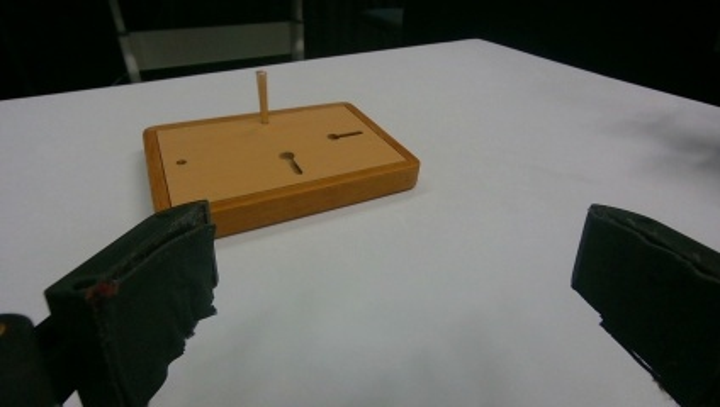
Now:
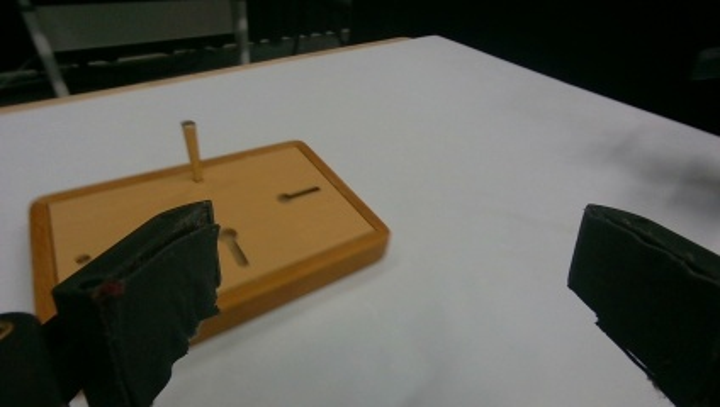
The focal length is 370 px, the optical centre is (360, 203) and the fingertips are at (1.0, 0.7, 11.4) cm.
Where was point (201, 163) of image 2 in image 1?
[268, 112]
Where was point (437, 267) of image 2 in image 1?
[462, 196]
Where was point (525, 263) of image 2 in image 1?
[542, 201]
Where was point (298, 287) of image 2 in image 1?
[342, 195]
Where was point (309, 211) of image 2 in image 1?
[353, 145]
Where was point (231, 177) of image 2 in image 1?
[291, 122]
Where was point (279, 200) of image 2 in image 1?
[328, 138]
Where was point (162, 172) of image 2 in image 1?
[238, 116]
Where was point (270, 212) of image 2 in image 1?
[321, 145]
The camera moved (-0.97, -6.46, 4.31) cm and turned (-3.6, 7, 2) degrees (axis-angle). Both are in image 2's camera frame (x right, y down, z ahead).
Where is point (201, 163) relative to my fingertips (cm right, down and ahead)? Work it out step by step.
In image 1: (268, 112)
Lens distortion: small
Without the rotation = (268, 112) rotated by (3.6, -7, -2) degrees = (212, 87)
Parallax in y = 87 - 163 = -76 px
Pixels from centre = 87 - 203 = -116 px
Depth = (focal length * move down - pixels from centre * move ahead) / parallax = (370 * (-6.46) - (-116) * 4.31) / (-76) = (-2390.2 - (-499.96)) / (-76) = -1890.24 / (-76) = 24.9 cm
Right of the camera = (x - centre x) * depth / focal length = (201 - 360) * 24.9 / 370 = -10.7 cm
Down from the camera = (y - centre y) * depth / focal length = (163 - 203) * 24.9 / 370 = -2.7 cm
Offset = (right, down, depth) - fingertips = (-10.7, -2.7, 24.9) - (1.0, 0.7, 11.4) = (-11.7, -3.4, 13.5) cm
Between the fingers? no
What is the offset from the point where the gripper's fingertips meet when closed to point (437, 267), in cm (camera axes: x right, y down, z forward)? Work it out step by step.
In image 1: (462, 196)
Lens distortion: small
Without the rotation = (462, 196) rotated by (3.6, -7, -2) degrees = (414, 170)
Parallax in y = 170 - 267 = -97 px
Pixels from centre = 170 - 203 = -33 px
Depth = (focal length * move down - pixels from centre * move ahead) / parallax = (370 * (-6.46) - (-33) * 4.31) / (-97) = (-2390.2 - (-142.23)) / (-97) = -2247.97 / (-97) = 23.2 cm
Right of the camera = (x - centre x) * depth / focal length = (437 - 360) * 23.2 / 370 = 4.8 cm
Down from the camera = (y - centre y) * depth / focal length = (267 - 203) * 23.2 / 370 = 4.0 cm
Offset = (right, down, depth) - fingertips = (4.8, 4.0, 23.2) - (1.0, 0.7, 11.4) = (3.8, 3.3, 11.8) cm
Between the fingers? no
